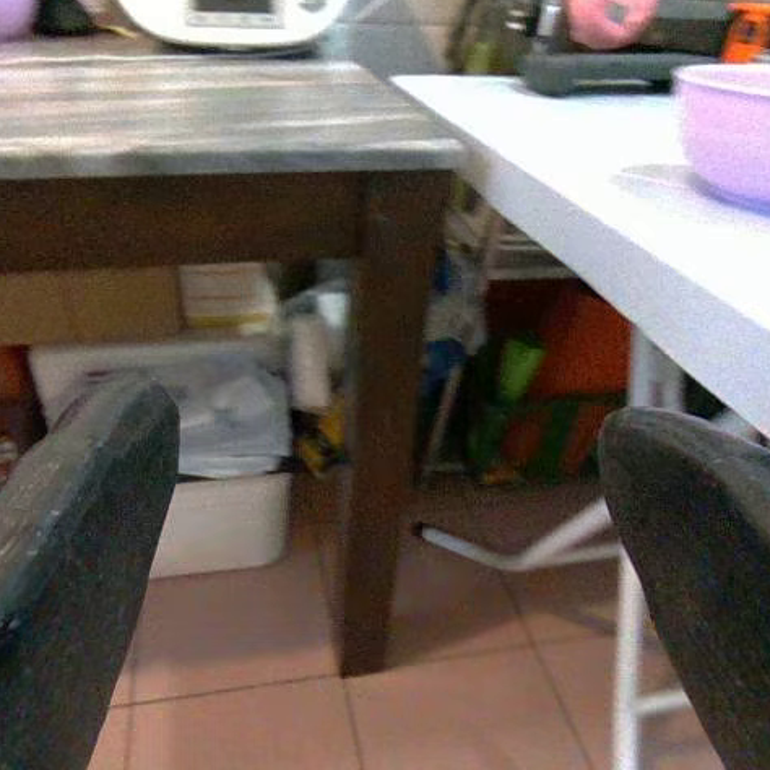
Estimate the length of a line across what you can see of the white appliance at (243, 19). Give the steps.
Actual span ≈ 21.8 cm
Opposite edges: (134, 19), (333, 19)
Span in the image = 333 − 134 = 199 px
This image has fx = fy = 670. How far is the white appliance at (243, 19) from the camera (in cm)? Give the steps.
Depth = focal length × actual span / span in the image = 670 × 21.8 / 199 = 73.4 cm
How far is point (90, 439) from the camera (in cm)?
7.6
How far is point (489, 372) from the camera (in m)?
1.032
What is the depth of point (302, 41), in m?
0.760
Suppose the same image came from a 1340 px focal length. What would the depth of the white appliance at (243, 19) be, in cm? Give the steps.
Depth = focal length × actual span / span in the image = 1340 × 21.8 / 199 = 146.8 cm
